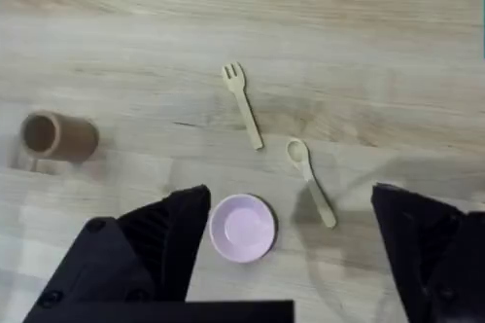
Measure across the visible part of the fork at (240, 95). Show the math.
Actual size ~ 11.3 cm
Edge pixels: (228, 64), (261, 147)
Size in the image = sqrt((261 - 228)**2 + (147 - 64)**2) = 89 px
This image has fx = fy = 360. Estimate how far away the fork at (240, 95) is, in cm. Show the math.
Distance from the camera = focal length * actual size / size in the image = 360 * 11.3 / 89 = 45.7 cm
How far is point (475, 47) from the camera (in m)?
0.388
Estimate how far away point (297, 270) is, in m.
0.409
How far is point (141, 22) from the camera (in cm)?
46.9
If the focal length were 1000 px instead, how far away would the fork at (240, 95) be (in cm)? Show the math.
Distance from the camera = focal length * actual size / size in the image = 1000 * 11.3 / 89 = 127.0 cm
